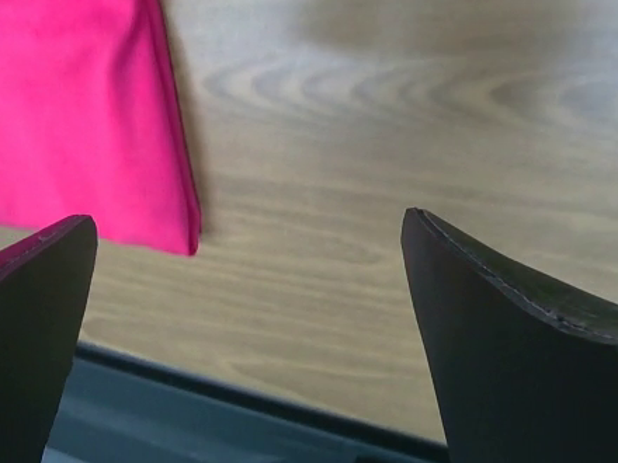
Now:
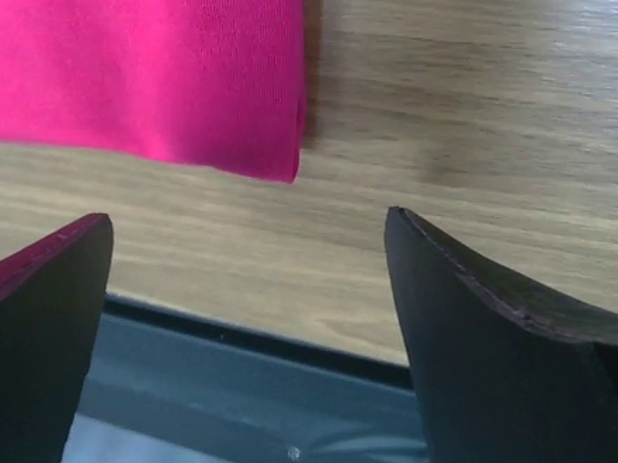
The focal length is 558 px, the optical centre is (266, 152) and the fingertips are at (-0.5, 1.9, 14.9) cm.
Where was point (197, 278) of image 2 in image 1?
[146, 330]
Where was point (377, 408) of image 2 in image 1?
[283, 442]
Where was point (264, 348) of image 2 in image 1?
[196, 388]
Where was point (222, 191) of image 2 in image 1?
[153, 266]
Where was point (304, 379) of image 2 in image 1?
[226, 414]
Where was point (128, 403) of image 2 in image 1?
[104, 440]
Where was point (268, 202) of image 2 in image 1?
[181, 274]
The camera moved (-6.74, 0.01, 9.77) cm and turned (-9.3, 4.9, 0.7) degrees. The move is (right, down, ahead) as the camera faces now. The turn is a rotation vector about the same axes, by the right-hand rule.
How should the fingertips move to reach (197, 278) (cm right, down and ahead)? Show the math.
Same point in image 1: (146, 330)
Lens distortion: small
Without the rotation = (146, 330) rotated by (9.3, -4.9, -0.7) degrees = (102, 239)
Parallax in x = 102 − 197 = -95 px
Pixels from centre = 102 − 266 = -164 px
Depth = (focal length × move right − pixels from centre × move ahead) ÷ parallax = (558 × (-6.74) − (-164) × 9.77) ÷ (-95) = (-3760.92 − (-1602.28)) ÷ (-95) = -2158.64 ÷ (-95) = 22.7 cm
Right of the camera = (x − centre x) × depth ÷ focal length = (197 − 266) × 22.7 ÷ 558 = -2.8 cm
Down from the camera = (y − centre y) × depth ÷ focal length = (278 − 152) × 22.7 ÷ 558 = 5.1 cm
Offset = (right, down, depth) − fingertips = (-2.8, 5.1, 22.7) − (-0.5, 1.9, 14.9) = (-2.3, 3.2, 7.8) cm
Is that point where the fingertips would close? no
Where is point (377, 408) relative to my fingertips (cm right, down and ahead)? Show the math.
Same point in image 1: (283, 442)
Lens distortion: small
Without the rotation = (283, 442) rotated by (9.3, -4.9, -0.7) degrees = (238, 335)
Parallax in x = 238 − 377 = -139 px
Pixels from centre = 238 − 266 = -28 px
Depth = (focal length × move right − pixels from centre × move ahead) ÷ parallax = (558 × (-6.74) − (-28) × 9.77) ÷ (-139) = (-3760.92 − (-273.56)) ÷ (-139) = -3487.36 ÷ (-139) = 25.1 cm
Right of the camera ≈ 5.0 cm
Down from the camera ≈ 11.7 cm
Offset = (right, down, depth) − fingertips = (5.0, 11.7, 25.1) − (-0.5, 1.9, 14.9) = (5.5, 9.8, 10.2) cm
Is that point where the fingertips would close? no
